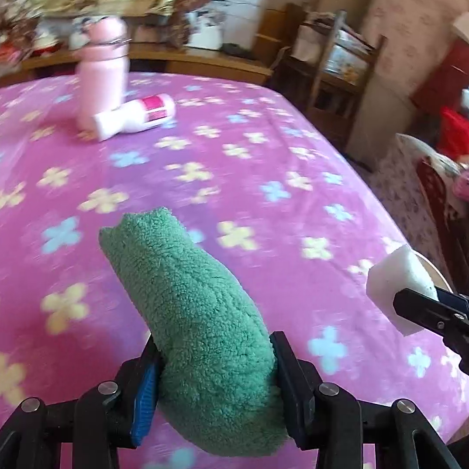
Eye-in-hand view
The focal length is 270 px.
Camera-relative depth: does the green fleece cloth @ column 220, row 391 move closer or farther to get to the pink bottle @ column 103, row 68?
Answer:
Farther
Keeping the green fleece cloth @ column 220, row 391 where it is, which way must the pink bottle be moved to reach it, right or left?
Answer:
Right
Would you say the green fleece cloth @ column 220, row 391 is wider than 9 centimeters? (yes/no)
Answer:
No
